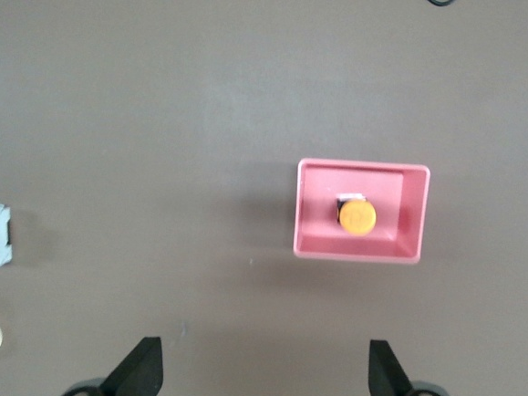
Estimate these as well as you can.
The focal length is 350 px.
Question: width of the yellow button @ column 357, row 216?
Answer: Approximately 4.0 cm.

